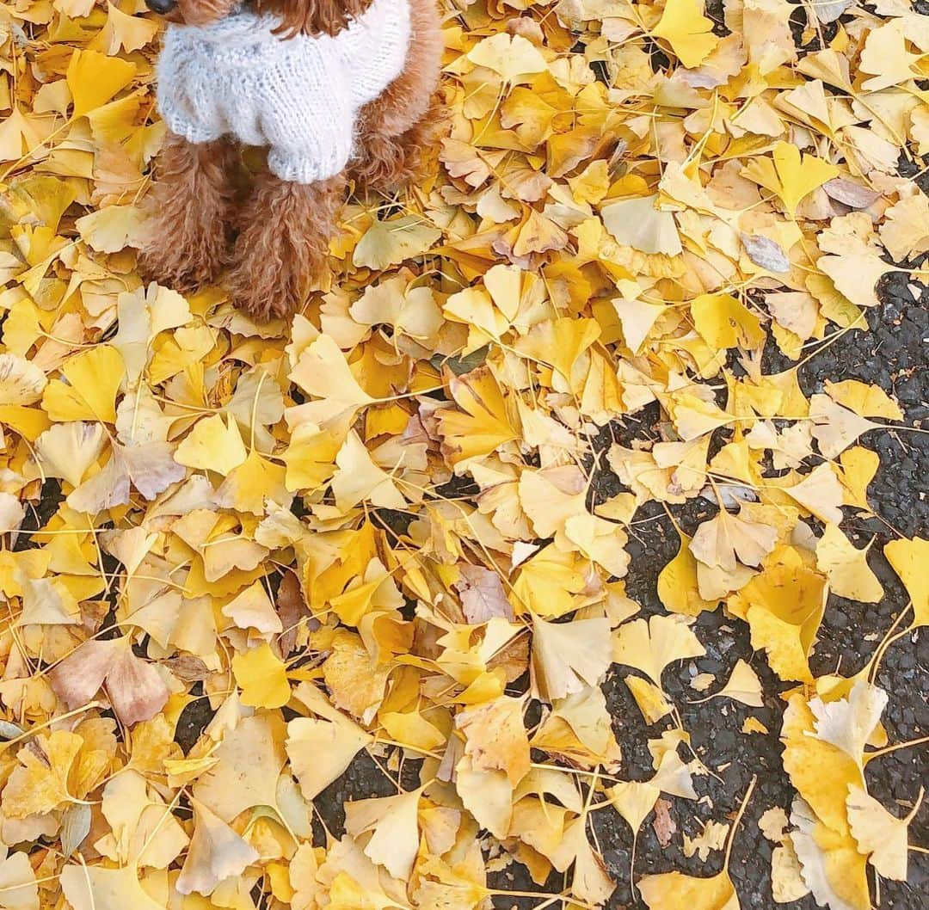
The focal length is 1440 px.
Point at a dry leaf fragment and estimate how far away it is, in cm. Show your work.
Position in the image: (113, 677)
Edge pixels: (58, 664), (167, 696)
Size in pixels = √((167 - 58)² + (696 - 664)²) = 114 px
Real size ≈ 6.5 cm
Depth = focal length · real size / size in pixels = 1440 · 6.5 / 114 = 82.1 cm
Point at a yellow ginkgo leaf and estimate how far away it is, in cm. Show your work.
Position in the image: (322, 742)
Edge pixels: (318, 690), (321, 792)
Size in pixels = √((321 - 318)² + (792 - 690)²) = 102 px
Real size ≈ 5.7 cm
Depth = focal length · real size / size in pixels = 1440 · 5.7 / 102 = 80.5 cm
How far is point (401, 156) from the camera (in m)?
0.95
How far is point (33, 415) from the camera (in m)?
0.88
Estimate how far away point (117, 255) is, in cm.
94.6
